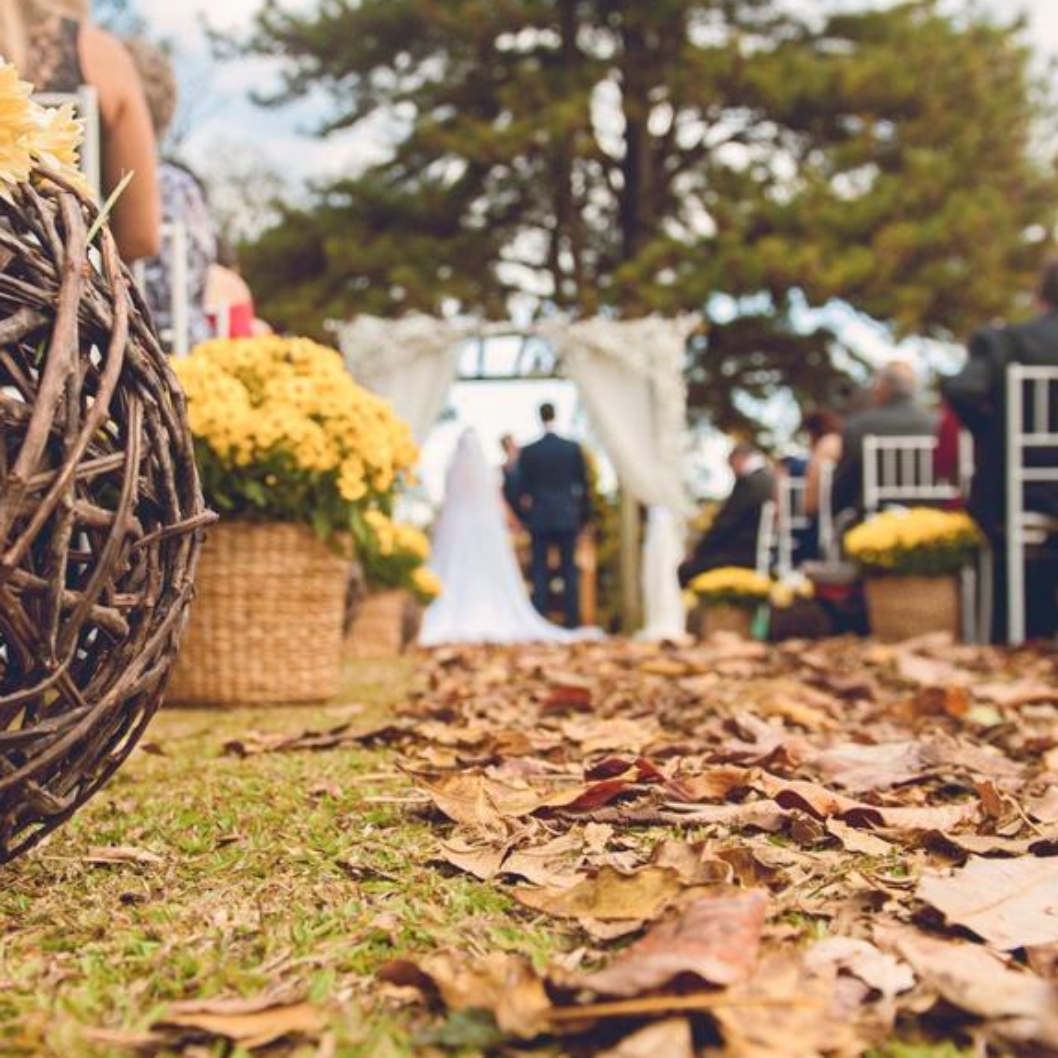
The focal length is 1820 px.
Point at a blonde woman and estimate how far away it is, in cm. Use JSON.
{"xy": [63, 28], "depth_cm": 261.2}
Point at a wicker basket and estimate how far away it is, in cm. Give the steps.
Pixel: (262, 618)
Opposite edges: (227, 703), (305, 526)
Size in pixels = sqrt((305 - 227)^2 + (703 - 526)^2) = 193 px
Real size: about 25.5 cm
Distance = focal length * real size / size in pixels = 1820 * 25.5 / 193 = 240.5 cm
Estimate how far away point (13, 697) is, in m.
1.111
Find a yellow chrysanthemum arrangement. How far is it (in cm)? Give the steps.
Pixel: (293, 435)
Opposite edges: (177, 364), (391, 498)
Size in pixels = sqrt((391 - 177)^2 + (498 - 364)^2) = 252 px
Real size: about 33.5 cm
Distance = focal length * real size / size in pixels = 1820 * 33.5 / 252 = 241.9 cm
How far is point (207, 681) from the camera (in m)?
2.387
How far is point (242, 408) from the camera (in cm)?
236.4
